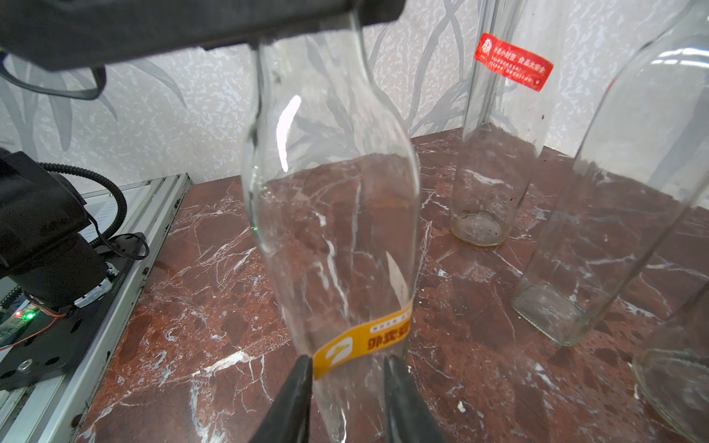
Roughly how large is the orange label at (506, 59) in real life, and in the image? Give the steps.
Real span ≈ 6.7 cm
Edge pixels: (478, 47), (547, 77)
Apparent span = √((547 - 478)² + (77 - 47)²) = 75 px
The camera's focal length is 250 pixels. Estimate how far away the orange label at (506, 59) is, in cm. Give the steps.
Depth = focal length × real span / apparent span = 250 × 6.7 / 75 = 22.3 cm
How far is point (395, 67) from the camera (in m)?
0.571
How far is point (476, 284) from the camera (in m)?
0.264
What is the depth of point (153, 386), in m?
0.216
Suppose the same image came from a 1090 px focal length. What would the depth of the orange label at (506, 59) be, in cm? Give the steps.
Depth = focal length × real span / apparent span = 1090 × 6.7 / 75 = 97.4 cm
